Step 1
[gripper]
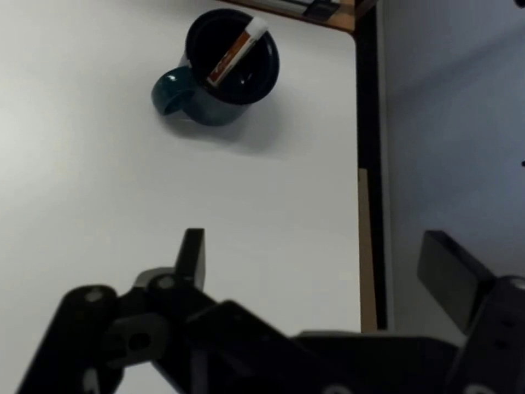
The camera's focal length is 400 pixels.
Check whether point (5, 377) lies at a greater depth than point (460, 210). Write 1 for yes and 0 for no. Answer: 0
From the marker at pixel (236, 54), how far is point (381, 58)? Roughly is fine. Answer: 135 cm
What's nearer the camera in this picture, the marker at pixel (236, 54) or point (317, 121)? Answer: the marker at pixel (236, 54)
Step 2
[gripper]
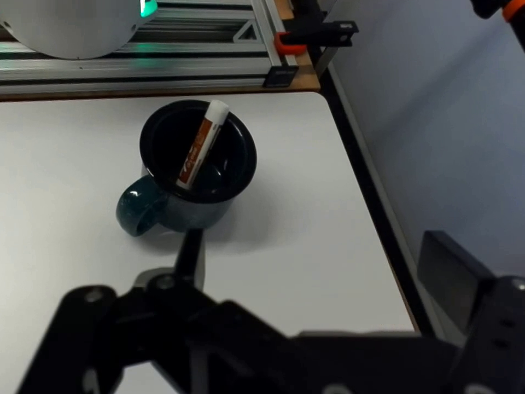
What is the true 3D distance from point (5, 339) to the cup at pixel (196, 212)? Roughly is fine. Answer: 19 cm
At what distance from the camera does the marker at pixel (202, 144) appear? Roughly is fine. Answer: 36 cm
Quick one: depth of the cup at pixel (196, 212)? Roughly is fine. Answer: 35 cm
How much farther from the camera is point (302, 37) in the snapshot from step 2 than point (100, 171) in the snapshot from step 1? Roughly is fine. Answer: 7 cm
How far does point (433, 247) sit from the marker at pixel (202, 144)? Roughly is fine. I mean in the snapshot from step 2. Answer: 25 cm
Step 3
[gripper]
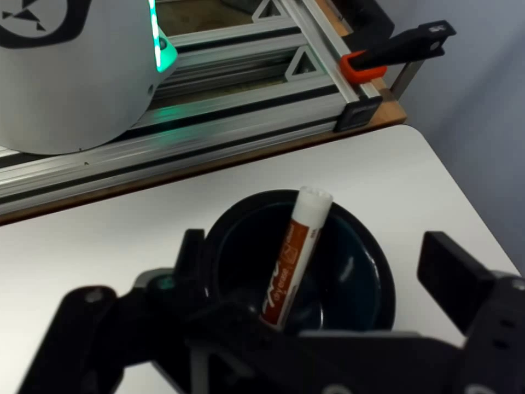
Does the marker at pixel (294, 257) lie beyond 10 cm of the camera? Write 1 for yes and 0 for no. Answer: 1
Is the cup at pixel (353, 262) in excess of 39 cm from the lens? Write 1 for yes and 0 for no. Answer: 0
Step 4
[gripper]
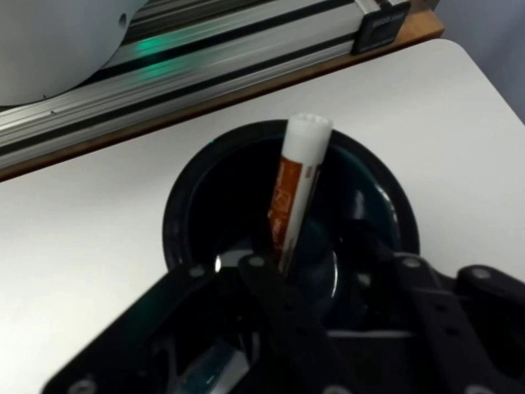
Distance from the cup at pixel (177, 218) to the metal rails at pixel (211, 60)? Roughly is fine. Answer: 14 cm
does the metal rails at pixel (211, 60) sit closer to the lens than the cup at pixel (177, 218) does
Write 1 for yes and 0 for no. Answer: 0
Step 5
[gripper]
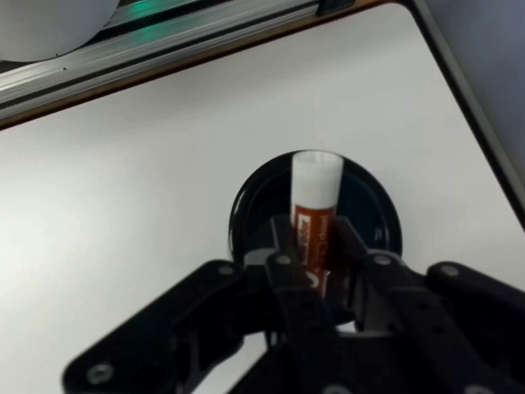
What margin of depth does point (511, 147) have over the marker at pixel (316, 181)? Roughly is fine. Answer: 105 cm
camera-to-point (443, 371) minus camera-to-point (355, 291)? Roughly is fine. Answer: -6 cm
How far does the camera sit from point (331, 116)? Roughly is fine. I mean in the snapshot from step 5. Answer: 35 cm
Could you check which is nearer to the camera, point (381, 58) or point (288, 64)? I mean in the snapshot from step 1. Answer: point (288, 64)
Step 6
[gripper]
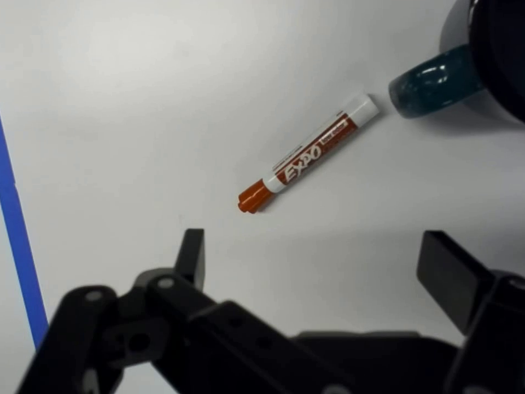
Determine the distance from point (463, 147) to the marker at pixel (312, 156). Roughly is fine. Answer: 10 cm
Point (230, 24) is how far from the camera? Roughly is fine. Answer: 29 cm
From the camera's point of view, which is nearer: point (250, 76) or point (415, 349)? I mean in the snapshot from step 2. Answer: point (415, 349)
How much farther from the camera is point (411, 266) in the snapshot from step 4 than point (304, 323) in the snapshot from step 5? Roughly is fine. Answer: 4 cm
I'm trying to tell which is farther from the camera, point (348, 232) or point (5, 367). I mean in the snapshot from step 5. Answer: point (5, 367)
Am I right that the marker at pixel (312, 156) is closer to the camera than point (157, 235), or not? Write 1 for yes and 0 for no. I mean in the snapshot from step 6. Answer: 1
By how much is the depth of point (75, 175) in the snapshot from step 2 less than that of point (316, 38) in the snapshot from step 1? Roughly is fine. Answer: 17 cm
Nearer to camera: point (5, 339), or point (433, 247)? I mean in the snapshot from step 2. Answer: point (433, 247)
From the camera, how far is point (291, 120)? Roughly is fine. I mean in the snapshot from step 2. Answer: 52 cm
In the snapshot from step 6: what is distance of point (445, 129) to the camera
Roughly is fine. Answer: 28 cm
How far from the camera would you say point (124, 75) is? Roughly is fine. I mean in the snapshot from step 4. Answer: 25 cm
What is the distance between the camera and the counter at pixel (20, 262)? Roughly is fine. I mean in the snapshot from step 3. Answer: 27 cm
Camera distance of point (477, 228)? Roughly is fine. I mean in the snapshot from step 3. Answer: 36 cm
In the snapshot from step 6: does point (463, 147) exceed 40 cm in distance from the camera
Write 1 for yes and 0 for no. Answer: 0
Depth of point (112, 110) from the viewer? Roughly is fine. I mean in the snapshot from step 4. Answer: 26 cm
